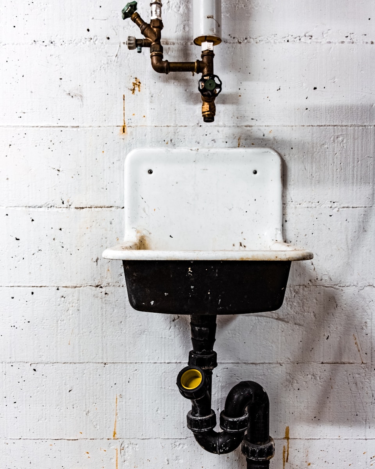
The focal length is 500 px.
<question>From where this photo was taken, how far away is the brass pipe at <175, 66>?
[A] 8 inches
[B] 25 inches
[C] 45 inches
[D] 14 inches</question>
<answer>[C]</answer>
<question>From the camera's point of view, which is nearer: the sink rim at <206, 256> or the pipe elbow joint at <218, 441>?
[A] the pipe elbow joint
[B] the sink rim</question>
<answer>[B]</answer>
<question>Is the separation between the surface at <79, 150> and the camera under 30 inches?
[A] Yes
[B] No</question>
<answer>[B]</answer>
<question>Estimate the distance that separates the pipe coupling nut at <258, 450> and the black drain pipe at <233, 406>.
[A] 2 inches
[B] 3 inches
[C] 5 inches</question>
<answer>[C]</answer>
